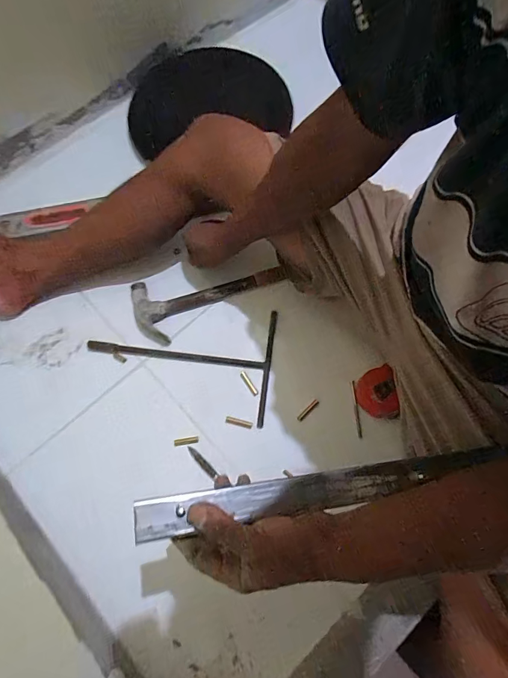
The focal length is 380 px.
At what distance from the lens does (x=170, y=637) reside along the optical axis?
499mm

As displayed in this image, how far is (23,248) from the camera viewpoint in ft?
2.025

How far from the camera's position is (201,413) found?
593 mm

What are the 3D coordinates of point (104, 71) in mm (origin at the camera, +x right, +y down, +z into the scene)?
(-301, -537, 758)

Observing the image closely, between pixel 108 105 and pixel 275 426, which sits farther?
pixel 108 105

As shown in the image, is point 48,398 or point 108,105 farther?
point 108,105

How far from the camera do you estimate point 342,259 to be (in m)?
0.527

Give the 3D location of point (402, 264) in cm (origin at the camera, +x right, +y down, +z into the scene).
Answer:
(18.7, -9.3, 47.3)

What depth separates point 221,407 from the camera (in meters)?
0.598

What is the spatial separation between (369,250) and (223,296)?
26.3cm

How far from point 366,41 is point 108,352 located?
0.539 metres

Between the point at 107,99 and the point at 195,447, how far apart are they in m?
0.741

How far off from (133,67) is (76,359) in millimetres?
616

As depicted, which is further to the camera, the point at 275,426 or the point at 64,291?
the point at 64,291

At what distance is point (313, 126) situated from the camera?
0.399 m

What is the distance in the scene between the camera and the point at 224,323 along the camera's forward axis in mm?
642

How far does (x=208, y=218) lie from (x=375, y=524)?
1.686 feet

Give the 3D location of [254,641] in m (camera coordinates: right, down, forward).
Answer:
(0.000, 0.396, 0.493)

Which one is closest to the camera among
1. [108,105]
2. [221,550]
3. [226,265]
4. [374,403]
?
[221,550]

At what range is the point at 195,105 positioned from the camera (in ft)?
2.878

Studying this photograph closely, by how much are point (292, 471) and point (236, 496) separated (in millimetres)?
237

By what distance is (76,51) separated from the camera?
2.199 feet

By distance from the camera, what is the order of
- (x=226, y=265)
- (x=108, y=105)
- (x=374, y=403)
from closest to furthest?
(x=374, y=403) < (x=226, y=265) < (x=108, y=105)
